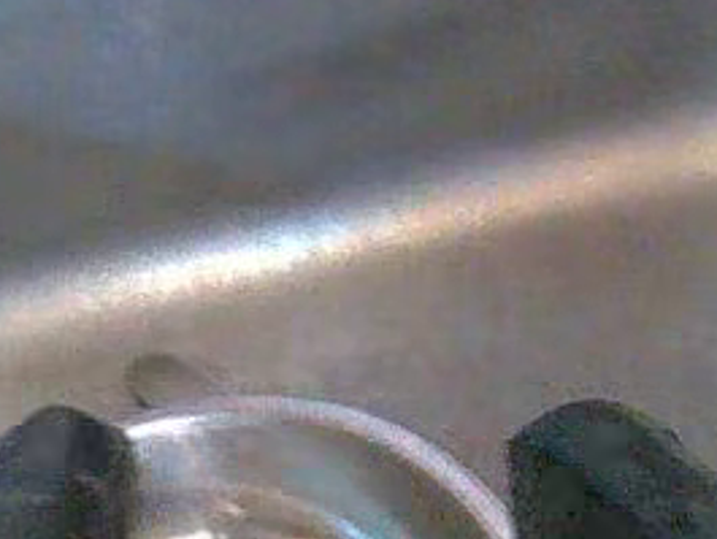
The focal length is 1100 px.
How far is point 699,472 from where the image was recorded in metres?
0.084

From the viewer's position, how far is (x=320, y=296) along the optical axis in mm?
324

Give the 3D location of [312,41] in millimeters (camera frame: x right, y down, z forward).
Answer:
(-13, -61, 301)

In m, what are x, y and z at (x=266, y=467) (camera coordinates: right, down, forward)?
(-0.018, 0.038, 0.206)

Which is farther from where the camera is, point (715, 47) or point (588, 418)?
point (715, 47)

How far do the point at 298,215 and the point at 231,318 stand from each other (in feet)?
0.122

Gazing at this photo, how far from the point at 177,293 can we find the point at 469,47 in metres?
0.110

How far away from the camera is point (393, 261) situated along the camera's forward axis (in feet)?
1.077

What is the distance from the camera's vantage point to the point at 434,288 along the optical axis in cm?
32.1

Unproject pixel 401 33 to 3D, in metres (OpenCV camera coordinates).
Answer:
(0.011, -0.063, 0.304)

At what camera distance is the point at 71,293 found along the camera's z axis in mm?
327

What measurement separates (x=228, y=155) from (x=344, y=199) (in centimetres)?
3.7

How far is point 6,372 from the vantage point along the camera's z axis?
1.049ft

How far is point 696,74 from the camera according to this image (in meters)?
0.319

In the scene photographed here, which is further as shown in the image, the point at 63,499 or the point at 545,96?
the point at 545,96

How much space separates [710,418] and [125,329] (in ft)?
0.539

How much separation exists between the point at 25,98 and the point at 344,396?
0.397 feet

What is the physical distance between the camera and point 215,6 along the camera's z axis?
0.951 feet

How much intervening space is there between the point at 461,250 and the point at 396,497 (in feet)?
0.425

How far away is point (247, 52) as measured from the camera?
30.1 cm
